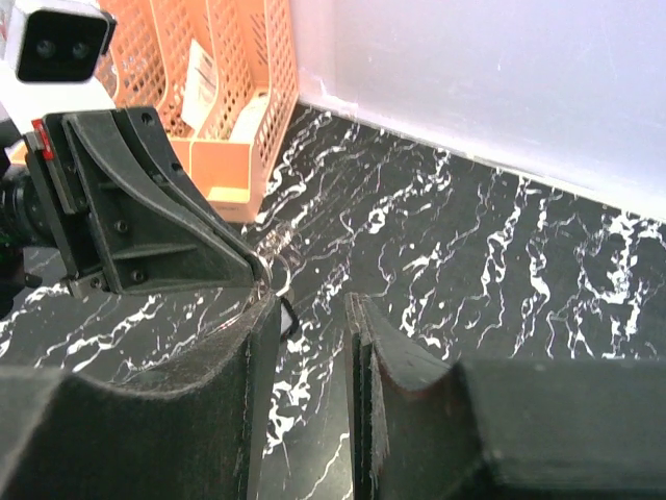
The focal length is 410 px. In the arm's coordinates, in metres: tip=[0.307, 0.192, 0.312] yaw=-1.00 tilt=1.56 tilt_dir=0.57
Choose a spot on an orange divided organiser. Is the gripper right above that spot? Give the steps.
Orange divided organiser: pixel (227, 153)
Where the gripper would land: (344, 470)
Offset right in the image ≈ -0.140 m
Offset up in the image ≈ 0.368 m
Image right, in the arm's axes = (cos(yaw), sin(yaw)) = (cos(-1.00), sin(-1.00)) = (0.540, -0.841)
Image up, in the arm's axes = (-sin(yaw), cos(yaw)) = (0.841, 0.540)
Move = offset right · image right + offset up · image up = -0.140 · (0.540, -0.841) + 0.368 · (0.841, 0.540) = (0.234, 0.316) m
Goal = tip + move = (0.307, 0.192) + (0.234, 0.316) = (0.541, 0.508) m
Length of the move = √(0.234² + 0.316²) = 0.393 m
Lined up (within 0.02 m)? 0.393 ≥ 0.02, so no
